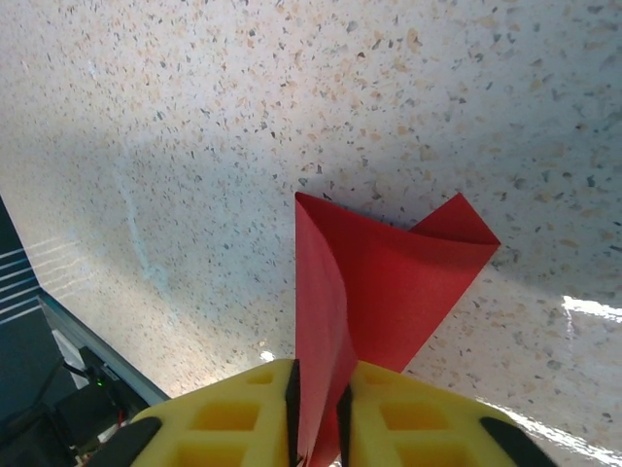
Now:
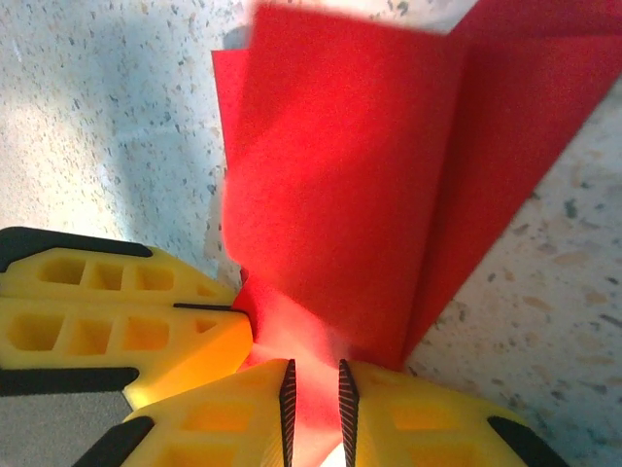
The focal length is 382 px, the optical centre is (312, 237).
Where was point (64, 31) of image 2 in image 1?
[156, 56]
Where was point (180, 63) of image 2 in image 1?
[282, 85]
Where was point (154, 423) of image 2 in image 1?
on the gripper
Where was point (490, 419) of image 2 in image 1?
on the gripper
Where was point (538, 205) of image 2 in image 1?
[570, 180]
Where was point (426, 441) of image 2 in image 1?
on the gripper
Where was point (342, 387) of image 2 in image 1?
on the gripper
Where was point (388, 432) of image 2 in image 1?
on the gripper
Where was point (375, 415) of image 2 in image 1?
on the gripper
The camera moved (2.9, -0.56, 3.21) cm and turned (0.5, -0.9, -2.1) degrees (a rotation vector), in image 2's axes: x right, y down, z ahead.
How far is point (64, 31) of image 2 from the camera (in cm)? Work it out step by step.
In image 1: (156, 56)
Lens distortion: small
With the camera's turn undone = (156, 56) rotated by (-0.5, 0.9, 2.1) degrees = (170, 56)
Parallax in x = 170 - 64 = 106 px
Pixels from centre = 170 - 312 = -142 px
Depth = (focal length * move right - pixels from centre * move ahead) / parallax = (382 * 2.9 - (-142) * 3.21) / 106 = (1107.8 - (-455.82)) / 106 = 1563.62 / 106 = 14.8 cm
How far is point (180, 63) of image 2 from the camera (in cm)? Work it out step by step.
In image 1: (282, 85)
Lens distortion: small
With the camera's turn undone = (282, 85) rotated by (-0.5, 0.9, 2.1) degrees = (294, 88)
Parallax in x = 294 - 180 = 114 px
Pixels from centre = 294 - 312 = -18 px
Depth = (focal length * move right - pixels from centre * move ahead) / parallax = (382 * 2.9 - (-18) * 3.21) / 114 = (1107.8 - (-57.78)) / 114 = 1165.58 / 114 = 10.2 cm
